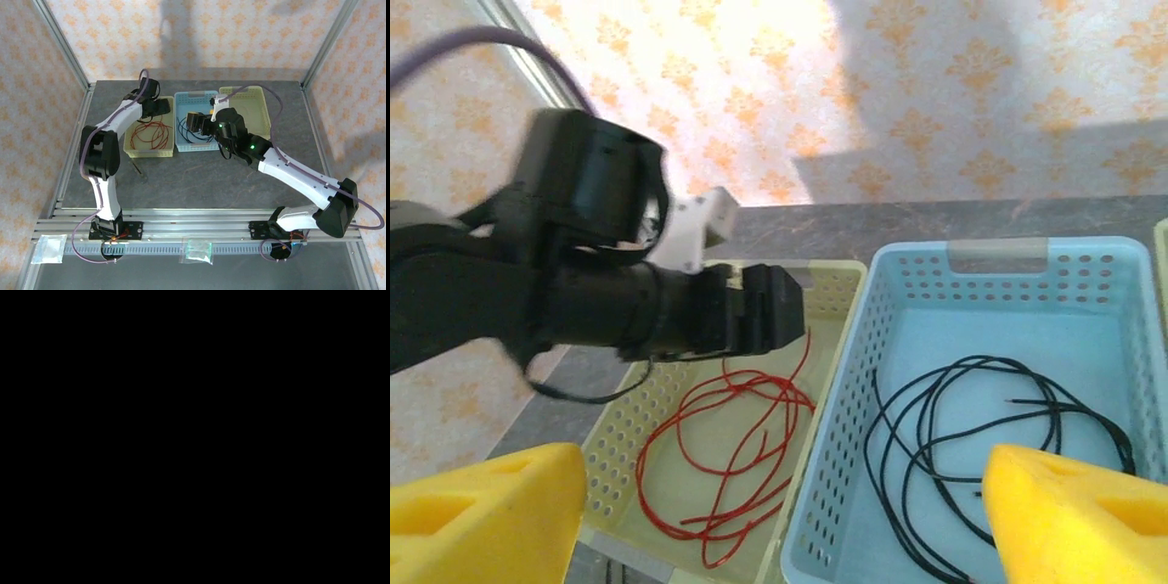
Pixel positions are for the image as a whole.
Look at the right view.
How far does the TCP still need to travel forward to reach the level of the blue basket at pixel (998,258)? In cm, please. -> ~30.8 cm
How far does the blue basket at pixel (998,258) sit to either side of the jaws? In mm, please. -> Right by 184 mm
